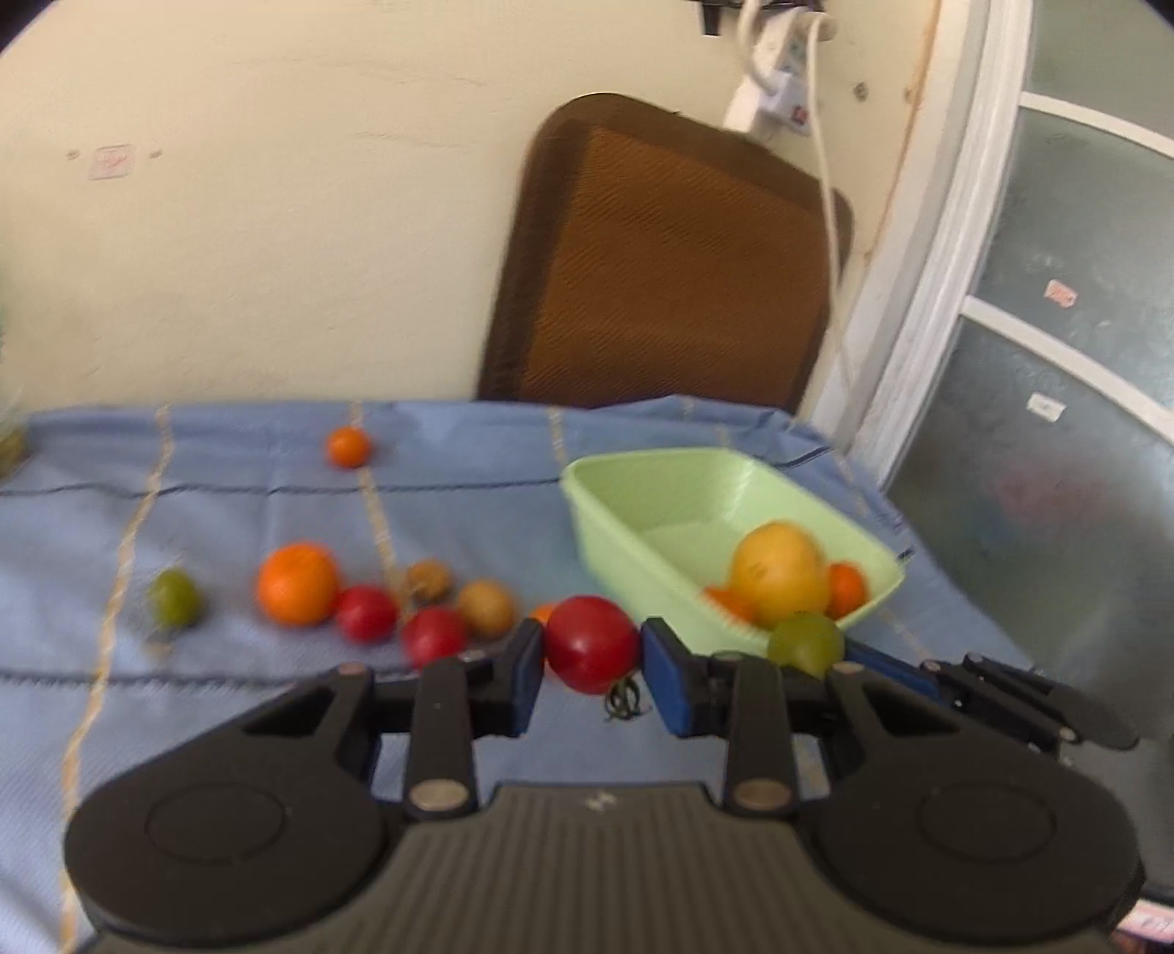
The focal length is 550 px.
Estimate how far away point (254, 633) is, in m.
0.210
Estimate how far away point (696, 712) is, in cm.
10.2
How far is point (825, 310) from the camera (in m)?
0.557
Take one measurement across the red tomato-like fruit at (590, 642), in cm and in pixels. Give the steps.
Actual span ≈ 2.9 cm
Opposite edges: (574, 596), (608, 692)
Apparent span = √((608 - 574)² + (692 - 596)²) = 102 px
